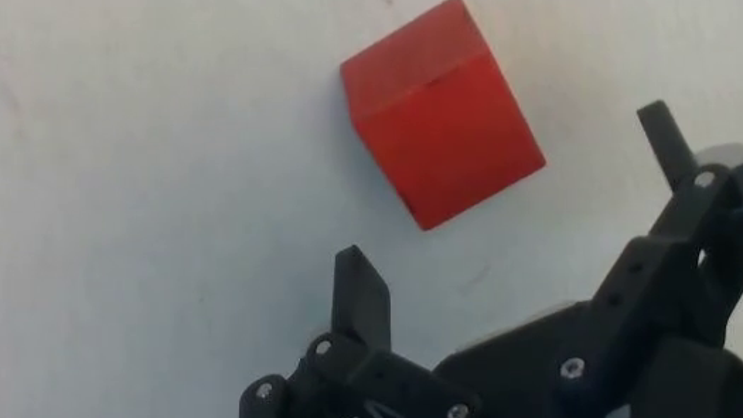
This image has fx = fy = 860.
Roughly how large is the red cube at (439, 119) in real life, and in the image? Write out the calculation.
True size ~ 6.7 cm
Endpoints: (391, 34), (485, 199)
Size in the image = sqrt((485 - 391)**2 + (199 - 34)**2) = 190 px
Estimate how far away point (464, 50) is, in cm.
26.7
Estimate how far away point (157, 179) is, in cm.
32.7
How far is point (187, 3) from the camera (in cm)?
29.0
